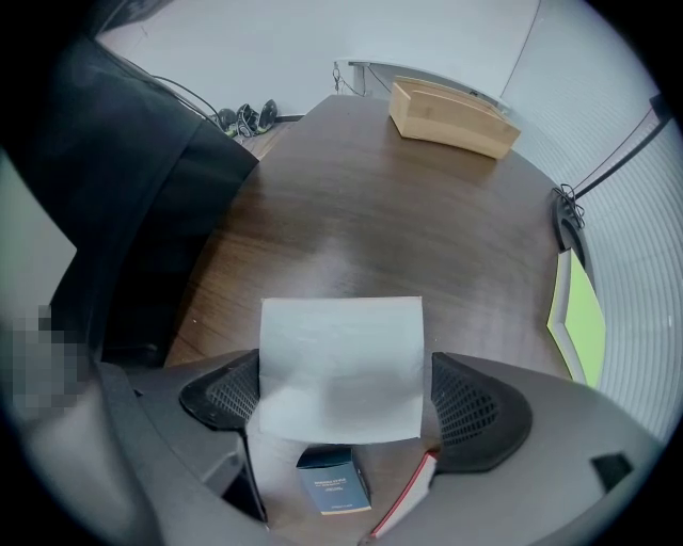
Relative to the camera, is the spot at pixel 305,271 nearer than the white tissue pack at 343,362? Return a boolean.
false
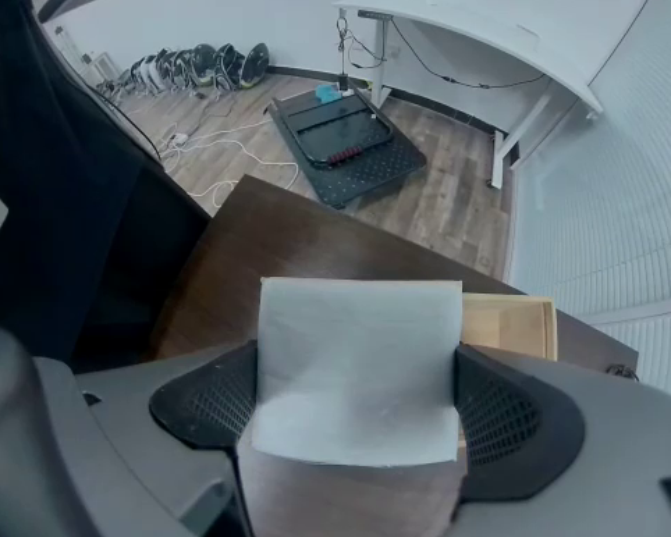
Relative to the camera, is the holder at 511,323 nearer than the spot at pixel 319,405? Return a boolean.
false
